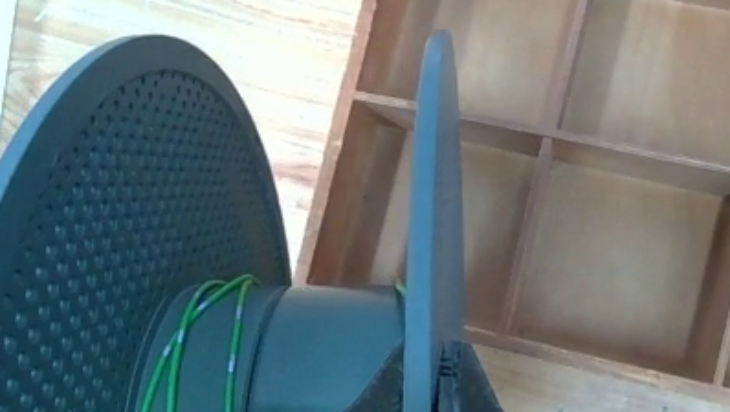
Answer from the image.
<question>The point at (668, 240) is less than 200 mm from camera, true? Yes or no?</question>
<answer>no</answer>
<question>The point at (719, 204) is less than 500 mm from camera, true? Yes or no?</question>
<answer>yes</answer>
<question>The point at (598, 379) is less than 170 mm from camera, true? Yes or no?</question>
<answer>no</answer>
<question>The point at (134, 400) is less than 300 mm from camera, true? Yes or no?</question>
<answer>yes</answer>
<question>The point at (576, 379) is less than 200 mm from camera, true? Yes or no?</question>
<answer>no</answer>
<question>The point at (729, 141) is less than 700 mm from camera, true? Yes or no?</question>
<answer>yes</answer>
<question>Please tell me the depth of the point at (657, 94) as seen from the camera. Roughly is fine.</question>
<answer>344 mm</answer>
